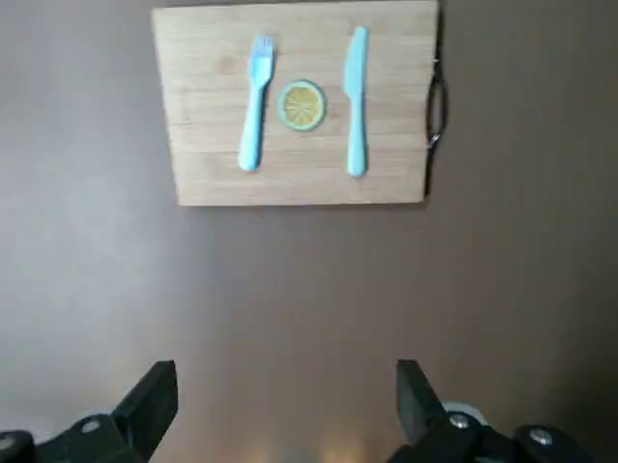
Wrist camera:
the pale blue-green plastic knife seen at (357,52) in-plane fingertip correction = Right by 65 millimetres; up by 237 millimetres.
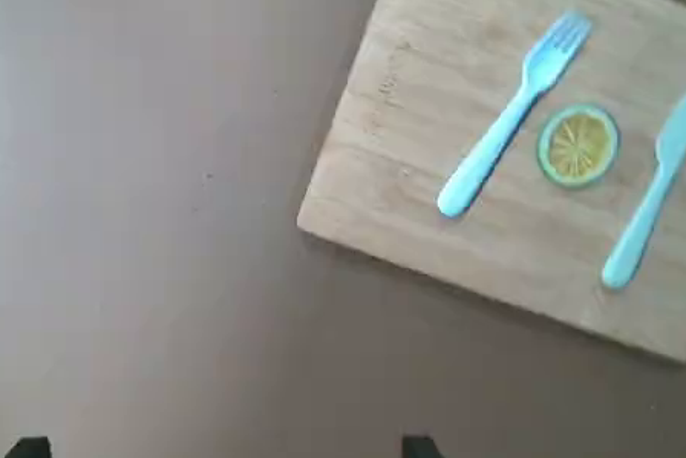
the yellow lemon slice in-plane fingertip correction = Right by 237 millimetres; up by 92 millimetres.
